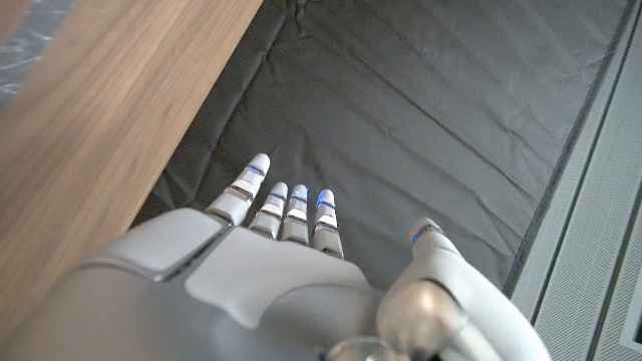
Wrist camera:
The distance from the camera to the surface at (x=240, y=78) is 0.406m.
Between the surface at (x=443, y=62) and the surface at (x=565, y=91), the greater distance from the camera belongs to the surface at (x=565, y=91).
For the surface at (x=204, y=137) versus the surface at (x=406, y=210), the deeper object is the surface at (x=406, y=210).
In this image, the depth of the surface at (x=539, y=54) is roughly 0.582m.
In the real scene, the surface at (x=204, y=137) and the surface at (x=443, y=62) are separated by 0.538m, point to point.
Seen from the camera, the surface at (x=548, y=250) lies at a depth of 0.573m.
